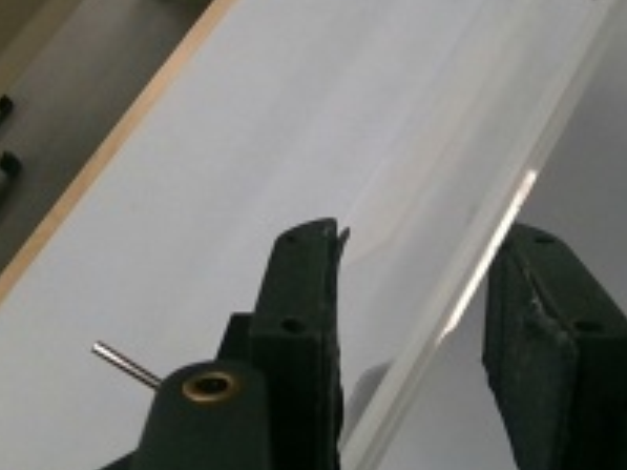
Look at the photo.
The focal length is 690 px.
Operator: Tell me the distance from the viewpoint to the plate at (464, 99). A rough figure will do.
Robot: around 35 cm
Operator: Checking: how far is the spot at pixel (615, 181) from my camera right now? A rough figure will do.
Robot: around 28 cm
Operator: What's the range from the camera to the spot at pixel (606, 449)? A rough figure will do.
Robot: around 8 cm
